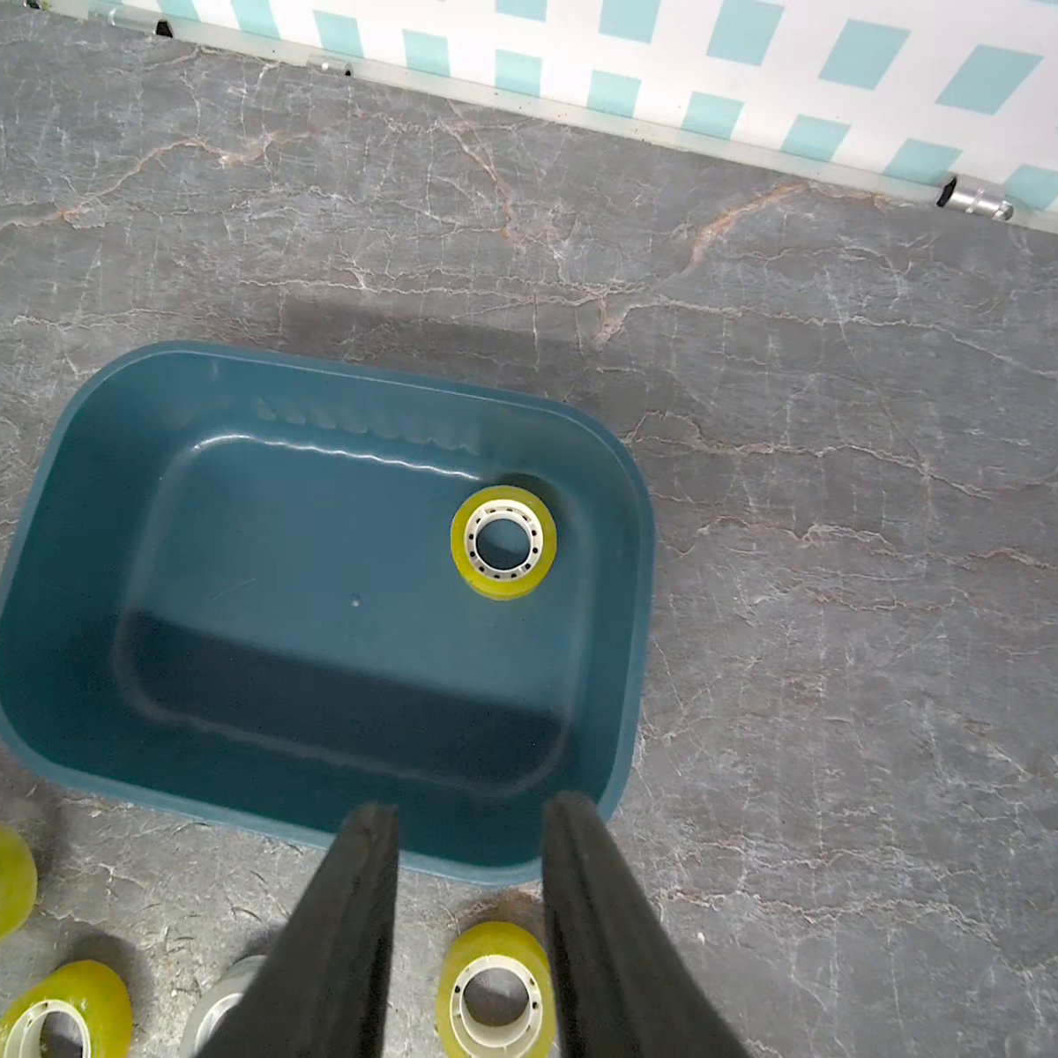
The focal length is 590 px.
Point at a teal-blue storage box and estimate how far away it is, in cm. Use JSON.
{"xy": [75, 566], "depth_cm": 26.1}
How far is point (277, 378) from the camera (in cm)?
25.6
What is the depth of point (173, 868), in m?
0.266
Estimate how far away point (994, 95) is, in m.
0.302
